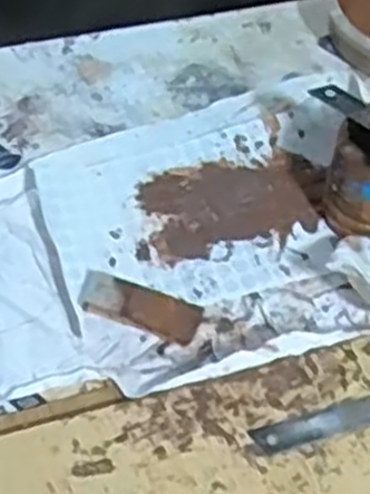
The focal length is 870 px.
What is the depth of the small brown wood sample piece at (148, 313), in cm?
53.1
